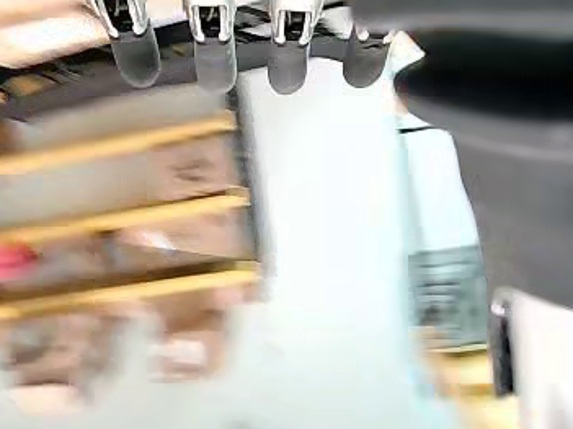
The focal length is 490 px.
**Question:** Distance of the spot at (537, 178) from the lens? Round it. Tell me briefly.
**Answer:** The spot at (537, 178) sits about 5 centimetres away.

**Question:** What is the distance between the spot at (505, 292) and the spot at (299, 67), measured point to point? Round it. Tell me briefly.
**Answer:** Straight line: 12 centimetres.

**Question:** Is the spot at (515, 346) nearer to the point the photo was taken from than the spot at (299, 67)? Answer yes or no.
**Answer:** Yes.

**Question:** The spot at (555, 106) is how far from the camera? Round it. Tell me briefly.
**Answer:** That's 5 centimetres.

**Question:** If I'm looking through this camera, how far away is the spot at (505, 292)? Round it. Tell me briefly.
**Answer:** The spot at (505, 292) sits about 6 centimetres away.

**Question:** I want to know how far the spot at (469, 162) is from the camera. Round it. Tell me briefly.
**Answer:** Approximately 6 centimetres.

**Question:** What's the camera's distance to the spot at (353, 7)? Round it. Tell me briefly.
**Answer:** Roughly 7 centimetres.

